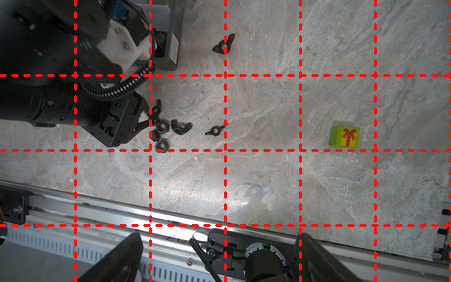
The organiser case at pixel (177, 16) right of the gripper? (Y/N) N
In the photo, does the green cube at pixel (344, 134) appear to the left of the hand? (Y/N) N
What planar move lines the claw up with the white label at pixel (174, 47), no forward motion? Move the gripper 7.7 centimeters to the left and 11.1 centimeters up.
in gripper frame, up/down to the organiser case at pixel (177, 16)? About 15.2 centimeters up.
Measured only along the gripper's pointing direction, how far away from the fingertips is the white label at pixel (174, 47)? Approximately 24.2 centimeters.
